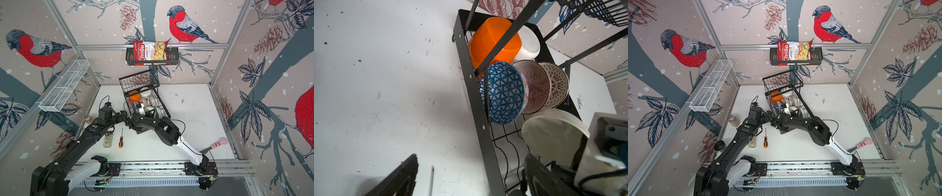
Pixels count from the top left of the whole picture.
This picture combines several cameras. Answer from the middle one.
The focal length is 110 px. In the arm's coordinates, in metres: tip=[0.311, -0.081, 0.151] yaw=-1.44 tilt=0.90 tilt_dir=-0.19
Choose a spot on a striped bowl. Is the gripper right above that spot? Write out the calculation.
Striped bowl: at (536, 86)
Spot straight below the gripper: (442, 149)
Gap right in the picture ≈ 0.188 m
Gap up in the picture ≈ 0.121 m
Picture right, in the arm's axes = (cos(yaw), sin(yaw)) = (cos(-1.44), sin(-1.44)) = (0.130, -0.991)
Picture up, in the arm's axes = (-sin(yaw), cos(yaw)) = (0.991, 0.130)
Move = gap right × picture right + gap up × picture up = 0.188 × (0.130, -0.991) + 0.121 × (0.991, 0.130) = (0.144, -0.171) m
Target = tip + move = (0.311, -0.081) + (0.144, -0.171) = (0.455, -0.252) m
Length of the move = √(0.144² + (-0.171)²) = 0.224 m
Lined up (within 0.02 m)? 0.224 ≥ 0.02, so no
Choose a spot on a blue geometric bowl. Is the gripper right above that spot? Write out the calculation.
Blue geometric bowl: at (504, 91)
Spot straight below the gripper: (442, 149)
Gap right in the picture ≈ 0.101 m
Gap up in the picture ≈ 0.100 m
Picture right, in the arm's axes = (cos(yaw), sin(yaw)) = (cos(-1.44), sin(-1.44)) = (0.130, -0.991)
Picture up, in the arm's axes = (-sin(yaw), cos(yaw)) = (0.991, 0.130)
Move = gap right × picture right + gap up × picture up = 0.101 × (0.130, -0.991) + 0.100 × (0.991, 0.130) = (0.112, -0.087) m
Target = tip + move = (0.311, -0.081) + (0.112, -0.087) = (0.423, -0.168) m
Length of the move = √(0.112² + (-0.087)²) = 0.142 m
Lined up (within 0.02 m)? 0.142 ≥ 0.02, so no
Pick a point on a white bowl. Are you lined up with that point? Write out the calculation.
White bowl: at (529, 44)
Spot straight below the gripper: (442, 149)
Gap right in the picture ≈ 0.201 m
Gap up in the picture ≈ 0.243 m
Picture right, in the arm's axes = (cos(yaw), sin(yaw)) = (cos(-1.44), sin(-1.44)) = (0.130, -0.991)
Picture up, in the arm's axes = (-sin(yaw), cos(yaw)) = (0.991, 0.130)
Move = gap right × picture right + gap up × picture up = 0.201 × (0.130, -0.991) + 0.243 × (0.991, 0.130) = (0.267, -0.168) m
Target = tip + move = (0.311, -0.081) + (0.267, -0.168) = (0.578, -0.249) m
Length of the move = √(0.267² + (-0.168)²) = 0.315 m
Lined up (within 0.02 m)? 0.315 ≥ 0.02, so no
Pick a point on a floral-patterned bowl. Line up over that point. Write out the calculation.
Floral-patterned bowl: at (558, 85)
Spot straight below the gripper: (442, 149)
Gap right in the picture ≈ 0.246 m
Gap up in the picture ≈ 0.129 m
Picture right, in the arm's axes = (cos(yaw), sin(yaw)) = (cos(-1.44), sin(-1.44)) = (0.130, -0.991)
Picture up, in the arm's axes = (-sin(yaw), cos(yaw)) = (0.991, 0.130)
Move = gap right × picture right + gap up × picture up = 0.246 × (0.130, -0.991) + 0.129 × (0.991, 0.130) = (0.160, -0.227) m
Target = tip + move = (0.311, -0.081) + (0.160, -0.227) = (0.471, -0.308) m
Length of the move = √(0.160² + (-0.227)²) = 0.278 m
Lined up before moving (within 0.02 m)? 0.278 ≥ 0.02, so no
